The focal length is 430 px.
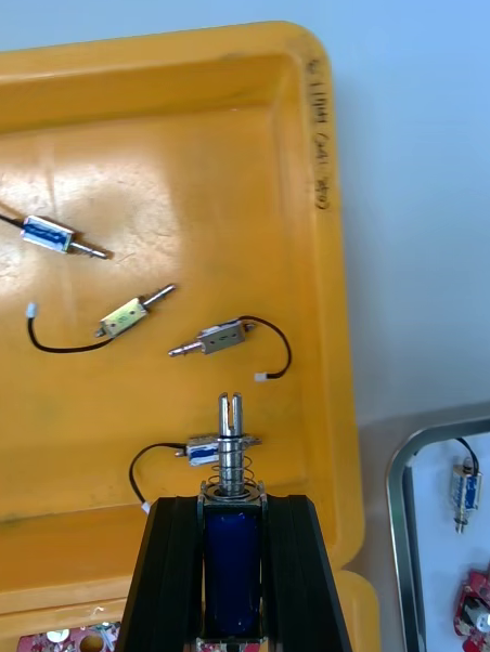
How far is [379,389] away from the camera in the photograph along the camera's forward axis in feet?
1.03

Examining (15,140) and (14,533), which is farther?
(14,533)

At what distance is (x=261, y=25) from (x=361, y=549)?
1.178 ft

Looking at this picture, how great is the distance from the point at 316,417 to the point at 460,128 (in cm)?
21.6

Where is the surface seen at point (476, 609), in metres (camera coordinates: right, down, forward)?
(0.175, 0.215, 0.333)

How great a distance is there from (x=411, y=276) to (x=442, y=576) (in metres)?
0.24

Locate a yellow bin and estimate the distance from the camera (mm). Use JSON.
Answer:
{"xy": [147, 115], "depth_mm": 265}

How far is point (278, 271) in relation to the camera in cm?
29.1

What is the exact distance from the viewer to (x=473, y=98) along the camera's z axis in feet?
0.91

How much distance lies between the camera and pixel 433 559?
34.3cm

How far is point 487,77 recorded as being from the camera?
0.28 metres

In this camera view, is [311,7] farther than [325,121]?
Yes

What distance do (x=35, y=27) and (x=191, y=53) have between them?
0.420 feet

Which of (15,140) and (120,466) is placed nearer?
(15,140)

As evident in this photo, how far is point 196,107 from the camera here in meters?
0.26

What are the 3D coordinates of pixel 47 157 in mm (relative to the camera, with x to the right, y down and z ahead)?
(-128, -109, 267)

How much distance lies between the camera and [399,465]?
29.2cm

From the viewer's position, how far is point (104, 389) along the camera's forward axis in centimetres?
30.0
